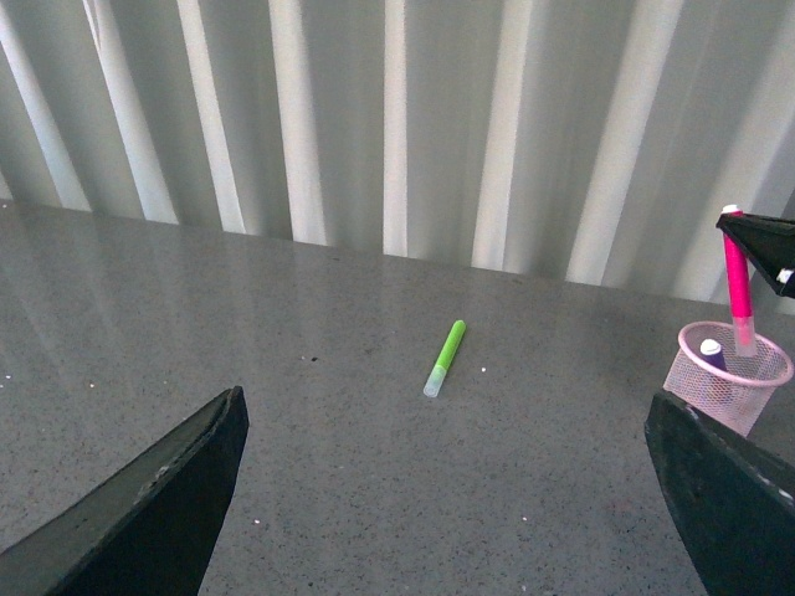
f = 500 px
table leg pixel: No table leg visible.
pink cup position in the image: x=729, y=389
